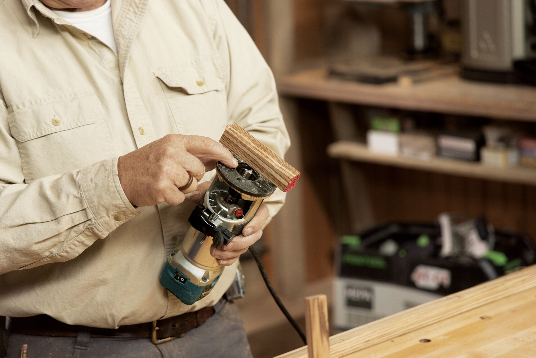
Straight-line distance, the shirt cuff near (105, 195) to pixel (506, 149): 4 feet.
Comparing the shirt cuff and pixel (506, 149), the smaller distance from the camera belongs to the shirt cuff.
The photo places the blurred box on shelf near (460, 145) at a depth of 8 feet.
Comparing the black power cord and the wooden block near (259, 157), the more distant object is the black power cord.
